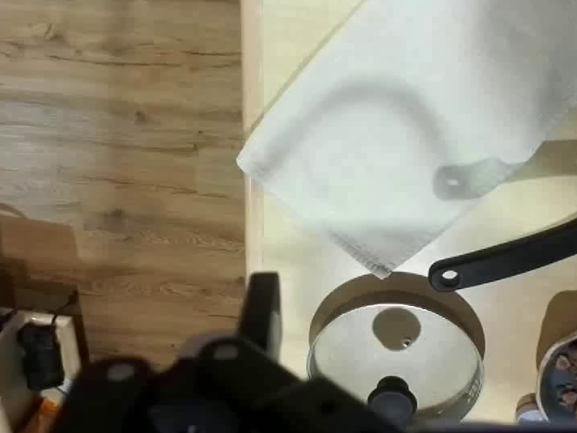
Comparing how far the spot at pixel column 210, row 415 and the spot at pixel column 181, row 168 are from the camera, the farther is the spot at pixel column 181, row 168.
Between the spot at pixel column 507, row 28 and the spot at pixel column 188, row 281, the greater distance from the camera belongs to the spot at pixel column 188, row 281.
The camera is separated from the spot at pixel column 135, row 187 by 159 cm.
